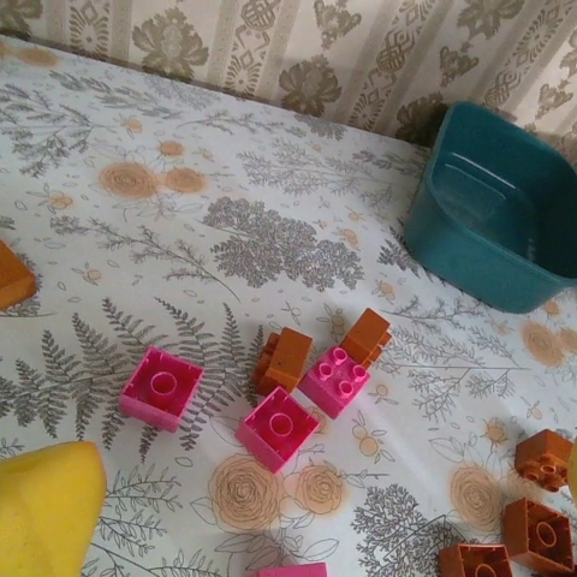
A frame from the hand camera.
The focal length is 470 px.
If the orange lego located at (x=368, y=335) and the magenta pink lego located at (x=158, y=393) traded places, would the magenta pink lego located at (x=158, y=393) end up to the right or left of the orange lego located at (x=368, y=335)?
right

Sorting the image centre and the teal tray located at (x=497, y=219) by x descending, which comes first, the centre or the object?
the object

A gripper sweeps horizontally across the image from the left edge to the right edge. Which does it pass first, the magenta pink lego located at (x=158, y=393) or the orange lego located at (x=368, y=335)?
the magenta pink lego

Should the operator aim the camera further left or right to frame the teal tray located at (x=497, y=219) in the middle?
right

